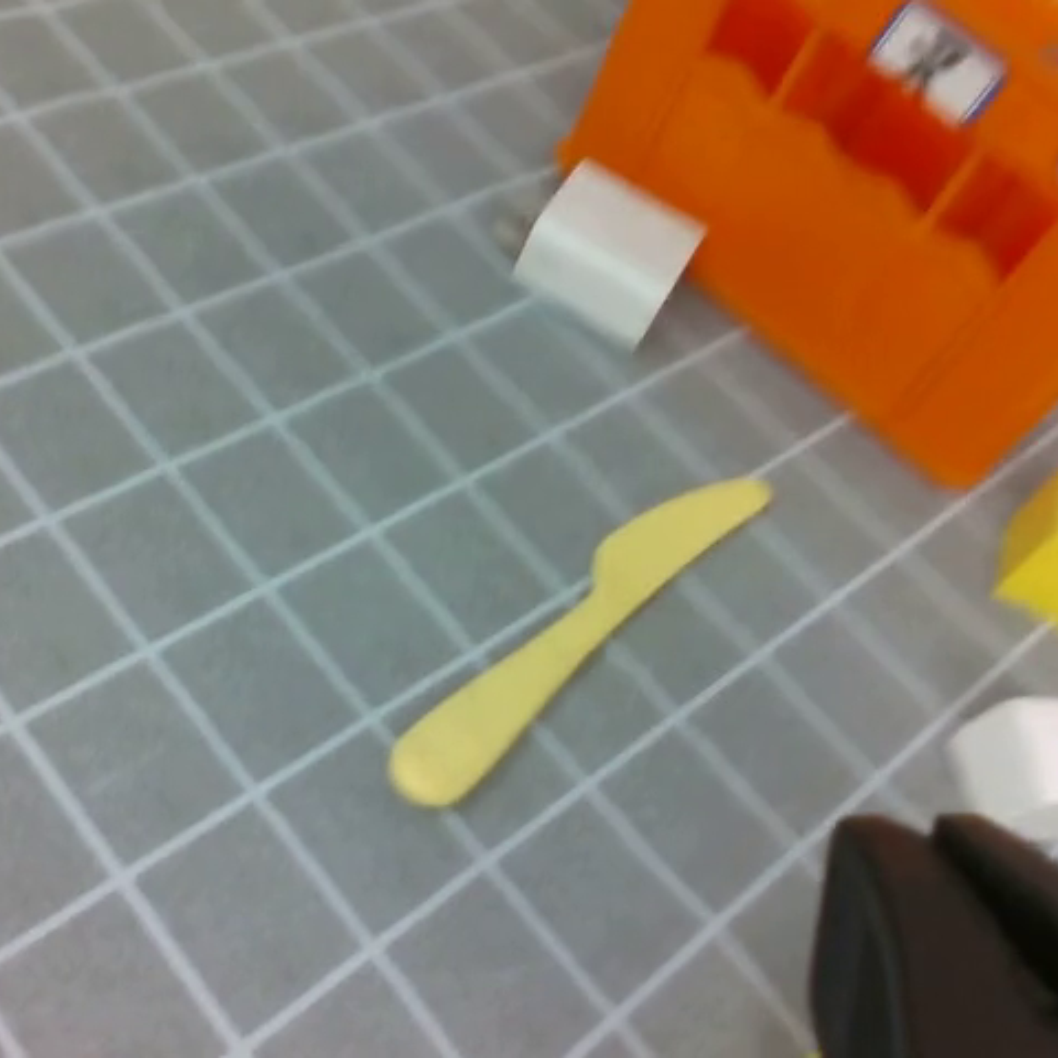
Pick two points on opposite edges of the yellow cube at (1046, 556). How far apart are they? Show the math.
Actual size ≈ 4.4 cm
Endpoints: (1046, 481), (1046, 618)
Size in pixels = 618 − 481 = 137 px
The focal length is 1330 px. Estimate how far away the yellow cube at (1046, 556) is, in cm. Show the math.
Depth = focal length × actual size ÷ size in pixels = 1330 × 4.4 ÷ 137 = 42.7 cm
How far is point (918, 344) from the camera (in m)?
0.428
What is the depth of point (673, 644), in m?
0.385
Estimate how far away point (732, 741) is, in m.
0.372
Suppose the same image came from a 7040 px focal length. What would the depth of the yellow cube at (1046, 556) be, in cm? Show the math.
Depth = focal length × actual size ÷ size in pixels = 7040 × 4.4 ÷ 137 = 226.1 cm
